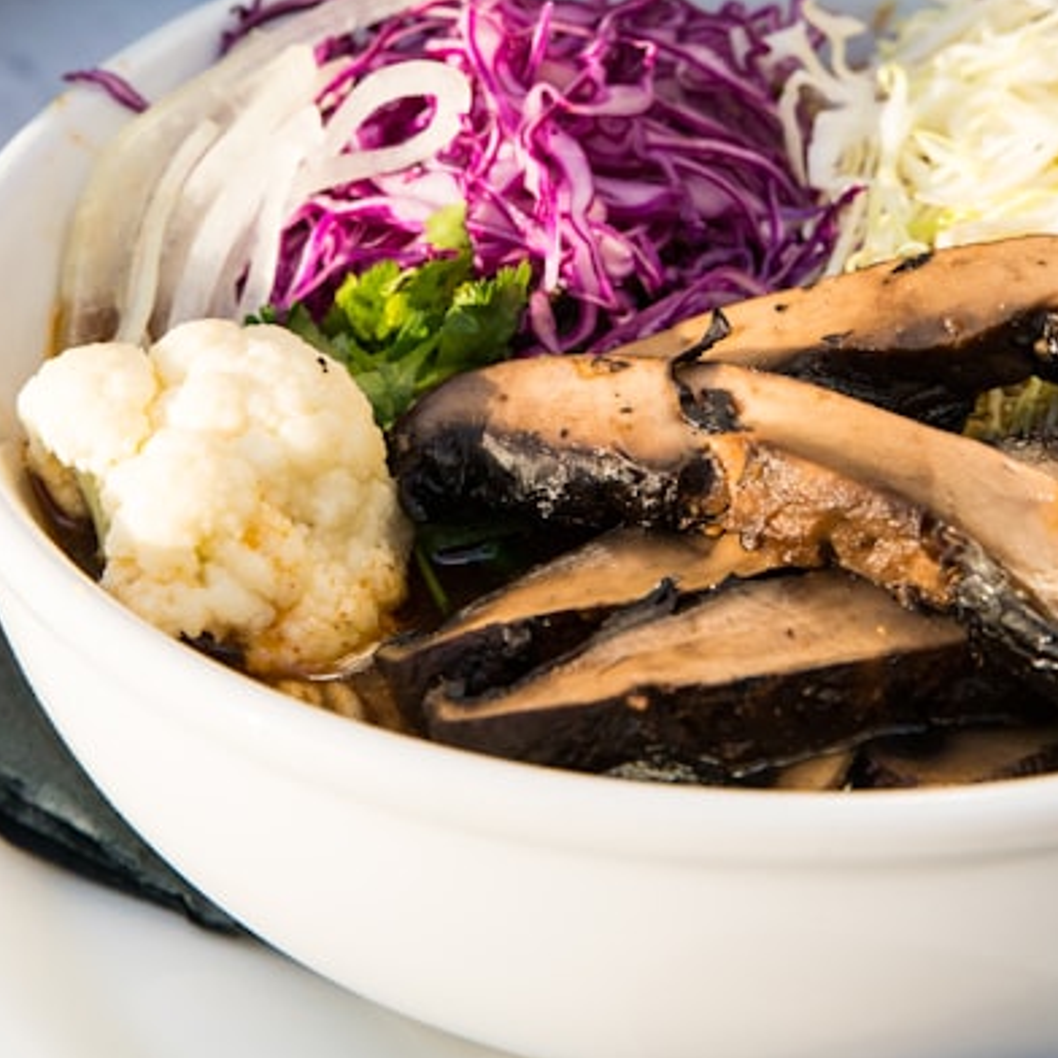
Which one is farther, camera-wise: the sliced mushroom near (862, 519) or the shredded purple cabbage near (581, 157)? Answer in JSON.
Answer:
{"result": "shredded purple cabbage"}
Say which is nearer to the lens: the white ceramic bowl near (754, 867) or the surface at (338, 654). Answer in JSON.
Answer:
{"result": "white ceramic bowl near (754, 867)"}
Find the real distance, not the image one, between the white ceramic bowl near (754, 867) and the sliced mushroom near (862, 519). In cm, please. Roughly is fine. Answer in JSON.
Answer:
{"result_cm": 5}
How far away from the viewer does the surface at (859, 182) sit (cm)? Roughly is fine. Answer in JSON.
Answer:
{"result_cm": 49}
